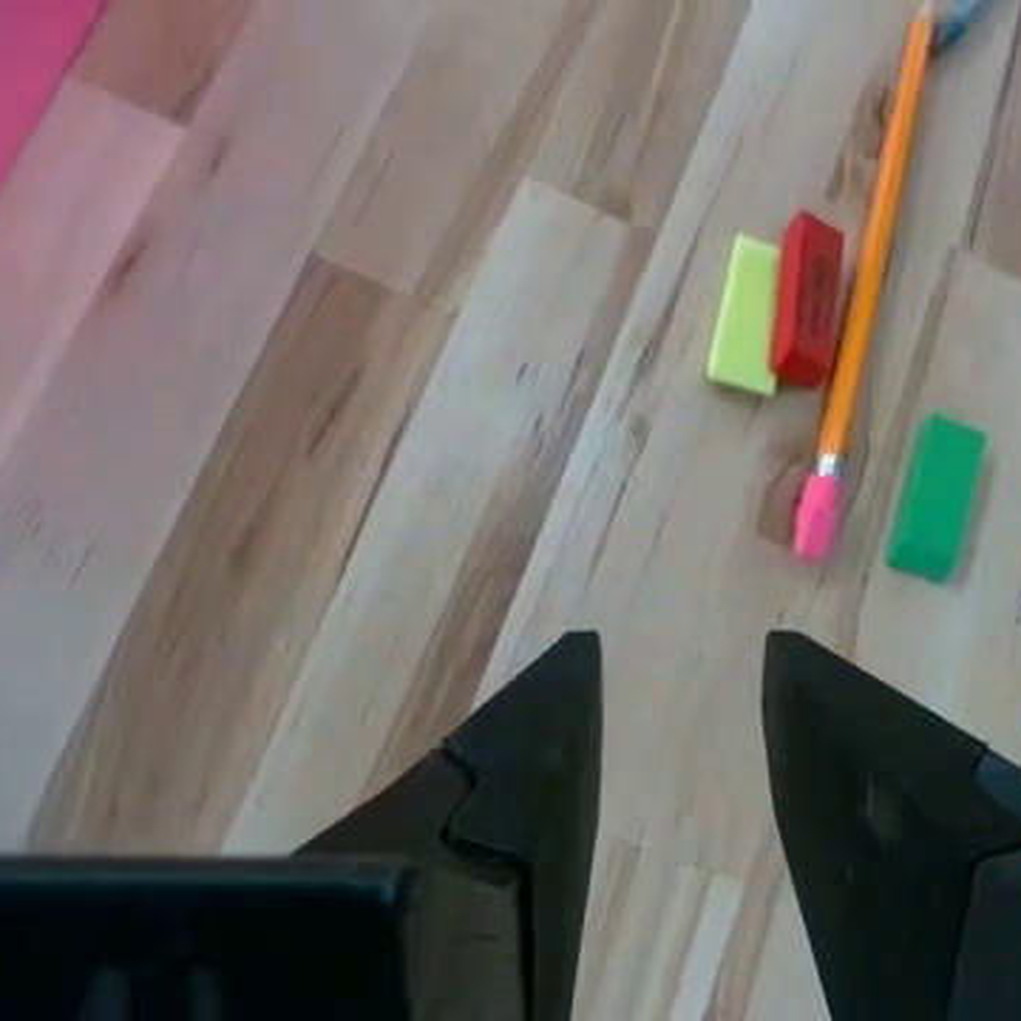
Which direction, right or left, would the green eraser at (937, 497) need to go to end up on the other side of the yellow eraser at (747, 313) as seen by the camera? left
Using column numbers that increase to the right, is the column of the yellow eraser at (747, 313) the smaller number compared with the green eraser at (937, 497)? yes
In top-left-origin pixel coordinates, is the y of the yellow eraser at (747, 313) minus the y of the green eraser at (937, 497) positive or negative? negative
